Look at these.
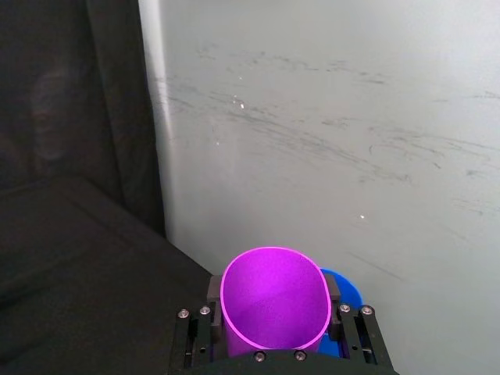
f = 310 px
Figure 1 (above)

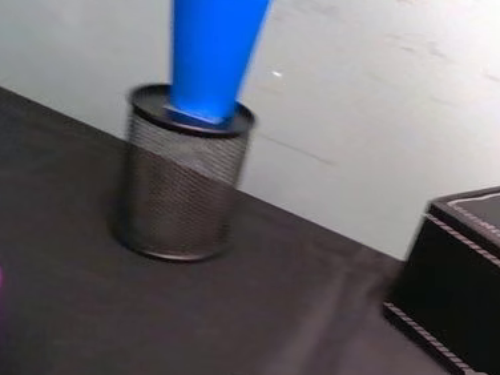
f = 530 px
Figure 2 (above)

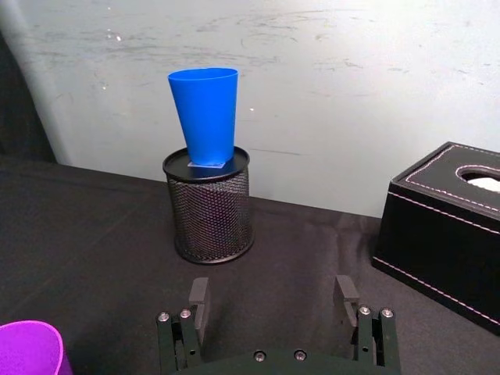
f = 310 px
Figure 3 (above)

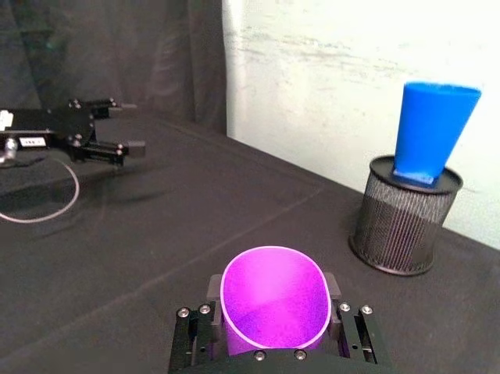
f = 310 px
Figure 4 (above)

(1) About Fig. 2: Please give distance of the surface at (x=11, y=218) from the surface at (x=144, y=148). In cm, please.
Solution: 10.9cm
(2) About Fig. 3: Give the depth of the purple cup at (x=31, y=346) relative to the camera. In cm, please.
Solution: 16.8cm
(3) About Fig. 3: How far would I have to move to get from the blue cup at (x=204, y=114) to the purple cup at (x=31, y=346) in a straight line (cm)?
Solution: 19.8cm
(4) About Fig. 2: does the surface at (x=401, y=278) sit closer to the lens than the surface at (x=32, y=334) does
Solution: no
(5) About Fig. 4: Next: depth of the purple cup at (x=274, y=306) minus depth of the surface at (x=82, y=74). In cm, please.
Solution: -56.9cm
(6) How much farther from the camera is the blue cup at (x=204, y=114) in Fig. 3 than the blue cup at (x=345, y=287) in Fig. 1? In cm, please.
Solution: 3.5cm
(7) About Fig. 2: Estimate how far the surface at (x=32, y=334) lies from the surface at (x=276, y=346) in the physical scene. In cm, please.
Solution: 13.1cm
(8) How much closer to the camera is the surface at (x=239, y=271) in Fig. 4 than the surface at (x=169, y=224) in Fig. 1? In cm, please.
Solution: 96.4cm
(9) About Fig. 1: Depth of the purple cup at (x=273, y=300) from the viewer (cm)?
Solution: 16.8cm
